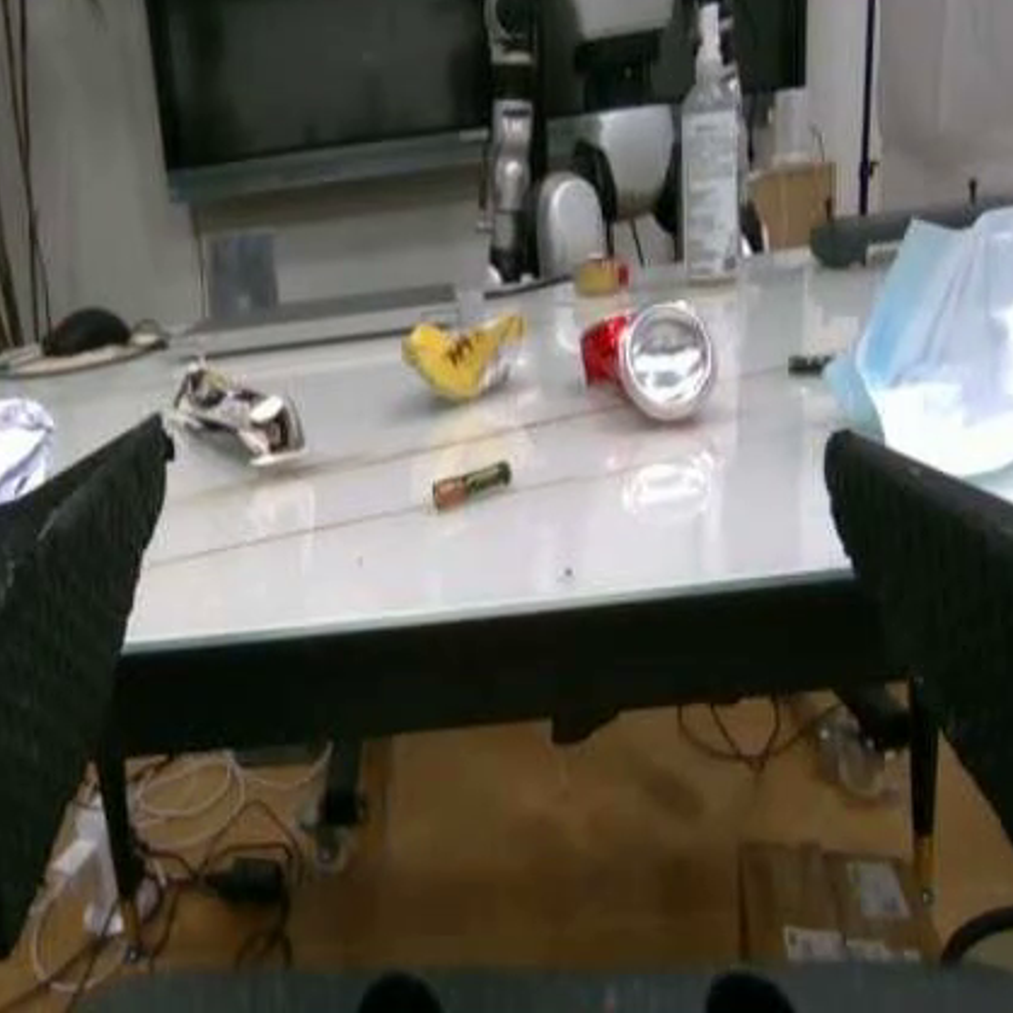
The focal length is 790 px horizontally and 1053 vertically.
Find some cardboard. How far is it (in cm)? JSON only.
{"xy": [815, 905], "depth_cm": 94.1}
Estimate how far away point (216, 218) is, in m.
2.65
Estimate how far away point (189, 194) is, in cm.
250.1
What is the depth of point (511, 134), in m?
1.17
